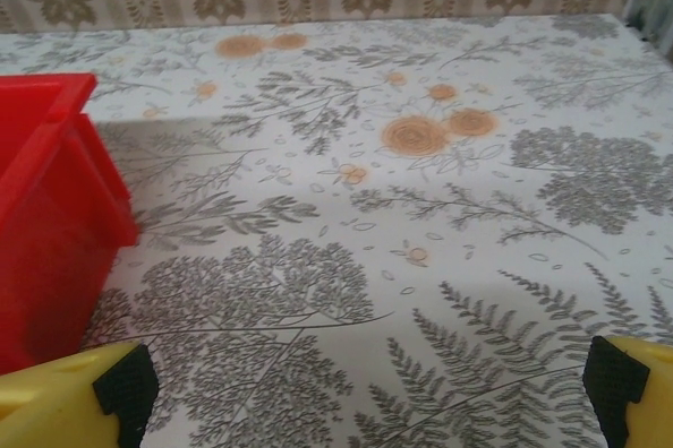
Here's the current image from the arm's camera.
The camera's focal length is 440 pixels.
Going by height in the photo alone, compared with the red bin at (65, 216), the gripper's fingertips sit lower.
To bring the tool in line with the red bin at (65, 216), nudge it left.
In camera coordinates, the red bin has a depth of 0.168 meters.
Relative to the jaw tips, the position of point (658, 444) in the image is lower.
